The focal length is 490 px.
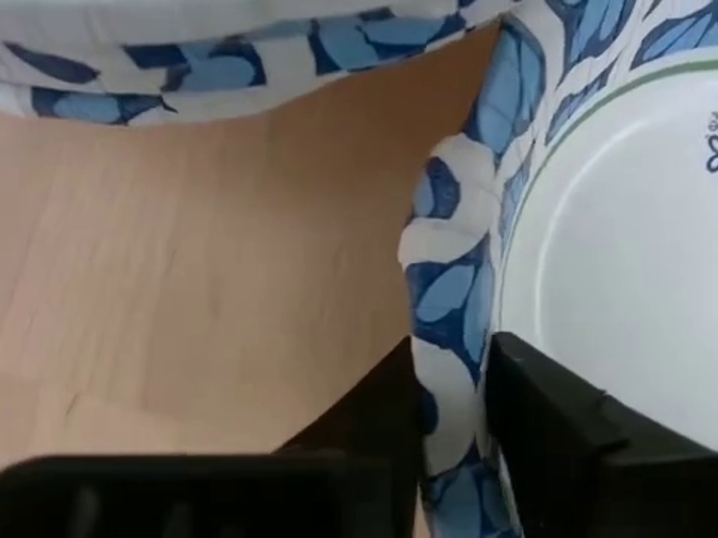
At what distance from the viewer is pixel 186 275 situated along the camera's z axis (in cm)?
12.1

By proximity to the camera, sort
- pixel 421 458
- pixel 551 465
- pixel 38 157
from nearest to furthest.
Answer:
pixel 551 465, pixel 421 458, pixel 38 157

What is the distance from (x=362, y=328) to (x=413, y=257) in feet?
0.16

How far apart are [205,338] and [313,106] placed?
0.06 m

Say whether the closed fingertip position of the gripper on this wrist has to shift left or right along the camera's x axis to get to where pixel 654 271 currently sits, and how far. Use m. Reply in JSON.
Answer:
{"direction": "right", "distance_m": 0.051}

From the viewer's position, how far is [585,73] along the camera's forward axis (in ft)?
0.32

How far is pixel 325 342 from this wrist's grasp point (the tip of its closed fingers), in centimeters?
3.2

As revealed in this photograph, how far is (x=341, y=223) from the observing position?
12.1 centimetres

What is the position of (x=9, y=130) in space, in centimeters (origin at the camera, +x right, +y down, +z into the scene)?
(-8.0, -3.2, 12.0)

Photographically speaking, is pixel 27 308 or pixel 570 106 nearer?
pixel 570 106

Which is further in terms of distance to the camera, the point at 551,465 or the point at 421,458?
the point at 421,458

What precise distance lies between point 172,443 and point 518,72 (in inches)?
4.44

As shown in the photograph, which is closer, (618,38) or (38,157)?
(618,38)

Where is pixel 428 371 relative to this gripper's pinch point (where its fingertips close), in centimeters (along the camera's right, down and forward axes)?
(-1.0, -0.4, -3.0)

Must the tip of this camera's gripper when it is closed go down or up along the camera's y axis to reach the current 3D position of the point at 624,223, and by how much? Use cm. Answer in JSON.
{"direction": "up", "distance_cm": 3.1}

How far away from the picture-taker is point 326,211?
121mm

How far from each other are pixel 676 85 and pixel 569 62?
0.137 ft

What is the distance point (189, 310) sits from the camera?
0.398ft

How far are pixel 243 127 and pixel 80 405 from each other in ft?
0.25

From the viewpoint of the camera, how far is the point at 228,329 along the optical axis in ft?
0.40

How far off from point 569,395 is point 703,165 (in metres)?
0.08

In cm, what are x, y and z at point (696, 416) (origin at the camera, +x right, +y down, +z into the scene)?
(8.5, 3.7, 11.3)

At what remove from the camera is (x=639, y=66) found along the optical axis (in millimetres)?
106

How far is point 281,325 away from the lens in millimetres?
121

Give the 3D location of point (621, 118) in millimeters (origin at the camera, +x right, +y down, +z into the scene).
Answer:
(63, -36, 110)

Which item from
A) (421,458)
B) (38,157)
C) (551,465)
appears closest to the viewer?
(551,465)

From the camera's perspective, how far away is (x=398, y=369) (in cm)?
8.5
